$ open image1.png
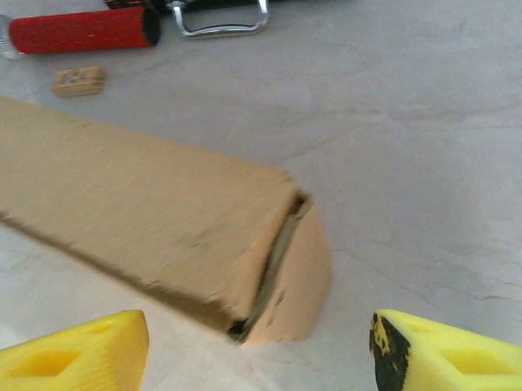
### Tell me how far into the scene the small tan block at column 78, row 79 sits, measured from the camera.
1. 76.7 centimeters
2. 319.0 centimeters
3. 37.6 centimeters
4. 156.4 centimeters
3.

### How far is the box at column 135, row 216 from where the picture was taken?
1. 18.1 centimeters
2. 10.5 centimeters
2.

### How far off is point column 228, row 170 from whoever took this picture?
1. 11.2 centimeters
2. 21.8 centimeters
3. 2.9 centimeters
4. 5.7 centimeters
1.

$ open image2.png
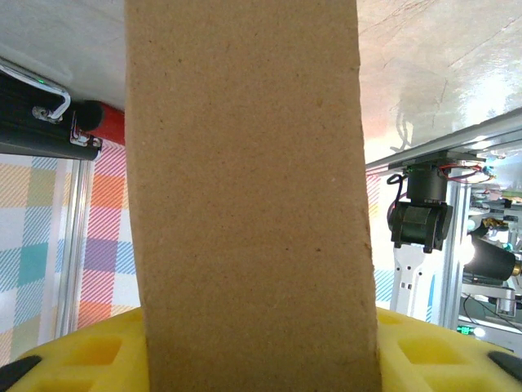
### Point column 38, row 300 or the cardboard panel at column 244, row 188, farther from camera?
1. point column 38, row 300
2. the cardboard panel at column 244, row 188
1.

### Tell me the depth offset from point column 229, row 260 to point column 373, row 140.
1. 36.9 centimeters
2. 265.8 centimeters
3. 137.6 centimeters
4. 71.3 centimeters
1.

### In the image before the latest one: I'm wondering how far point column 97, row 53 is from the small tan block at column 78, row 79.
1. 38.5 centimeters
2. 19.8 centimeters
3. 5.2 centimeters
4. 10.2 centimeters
3.

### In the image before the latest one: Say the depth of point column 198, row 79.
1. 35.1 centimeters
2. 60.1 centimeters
1.

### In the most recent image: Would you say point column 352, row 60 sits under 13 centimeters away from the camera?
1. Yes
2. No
1.

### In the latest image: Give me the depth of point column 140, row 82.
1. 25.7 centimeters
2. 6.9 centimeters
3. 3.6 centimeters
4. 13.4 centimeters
2.

